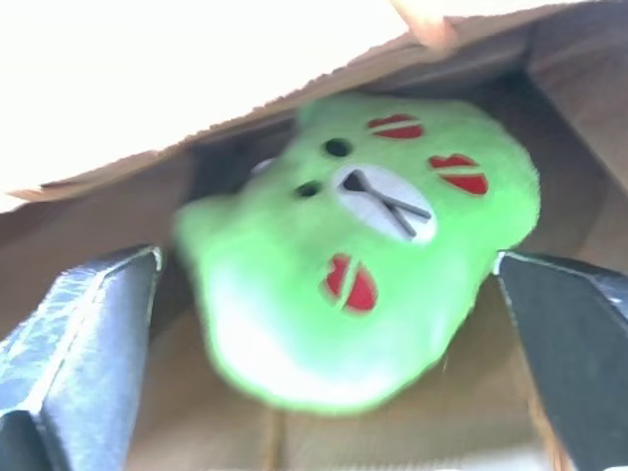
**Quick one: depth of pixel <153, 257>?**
About 10.1 cm

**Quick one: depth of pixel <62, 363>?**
About 6.3 cm

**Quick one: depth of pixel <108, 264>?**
About 8.2 cm

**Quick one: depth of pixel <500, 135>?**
About 16.2 cm

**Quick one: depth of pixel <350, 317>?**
About 13.0 cm

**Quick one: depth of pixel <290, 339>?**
About 12.9 cm

